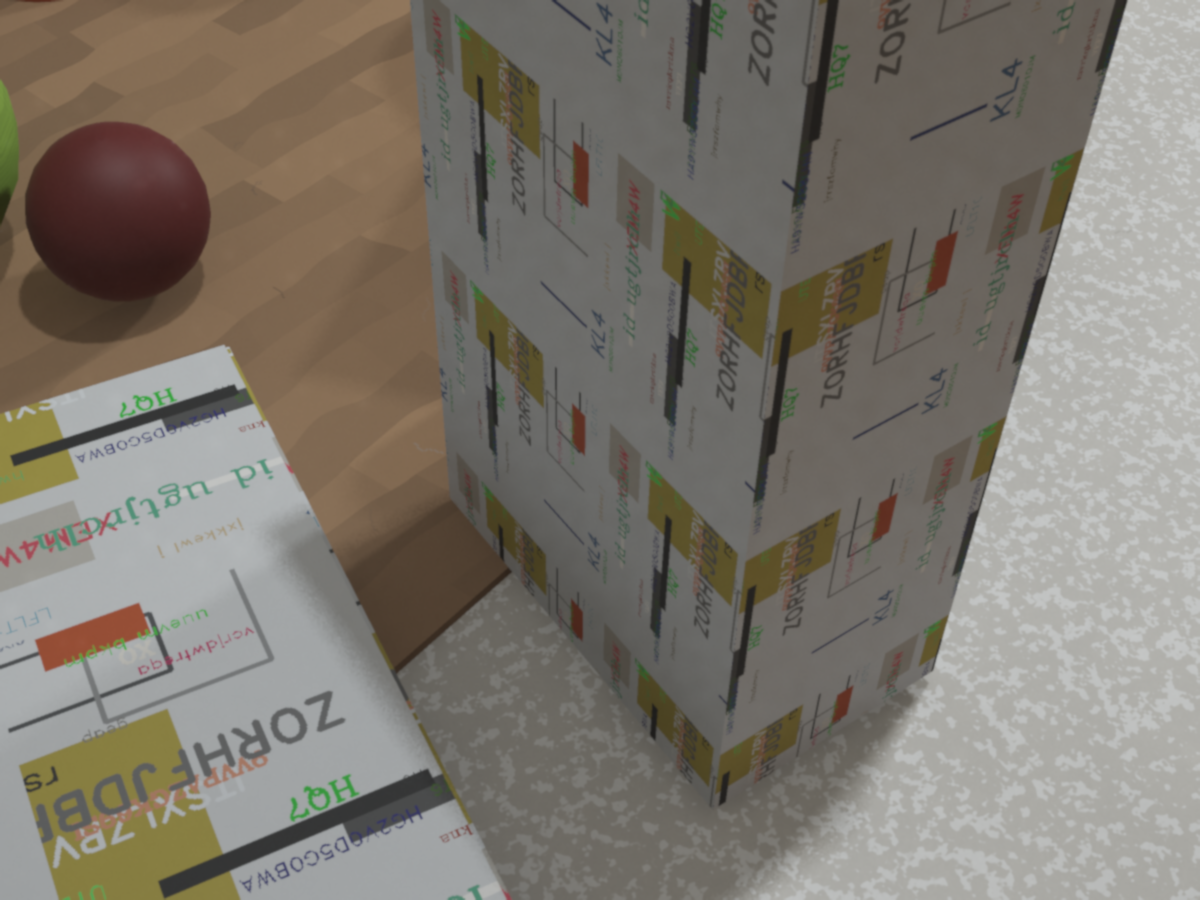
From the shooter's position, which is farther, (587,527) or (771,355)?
(587,527)

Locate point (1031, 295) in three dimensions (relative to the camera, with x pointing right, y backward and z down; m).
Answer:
(0.068, -0.247, -0.024)

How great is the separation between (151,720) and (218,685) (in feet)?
0.045

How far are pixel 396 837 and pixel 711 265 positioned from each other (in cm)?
12.2

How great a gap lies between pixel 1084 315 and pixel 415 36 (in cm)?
21.3

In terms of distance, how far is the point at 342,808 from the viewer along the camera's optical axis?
0.280 m

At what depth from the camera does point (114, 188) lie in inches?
14.47

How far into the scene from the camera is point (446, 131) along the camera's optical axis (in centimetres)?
27.3

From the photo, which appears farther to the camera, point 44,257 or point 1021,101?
point 44,257

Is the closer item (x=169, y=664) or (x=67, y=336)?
(x=169, y=664)

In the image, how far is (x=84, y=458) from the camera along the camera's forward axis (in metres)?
0.337

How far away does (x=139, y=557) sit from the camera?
1.046ft

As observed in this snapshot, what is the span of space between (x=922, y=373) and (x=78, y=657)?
0.557 ft

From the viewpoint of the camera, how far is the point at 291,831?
0.276 m

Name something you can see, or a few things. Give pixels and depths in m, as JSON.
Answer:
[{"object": "ball", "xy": [117, 211], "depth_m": 0.368}]

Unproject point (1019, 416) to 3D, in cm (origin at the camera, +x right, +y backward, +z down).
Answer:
(10.2, -38.0, -0.8)

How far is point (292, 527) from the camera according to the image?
0.325m

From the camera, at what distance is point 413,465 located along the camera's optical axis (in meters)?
0.362
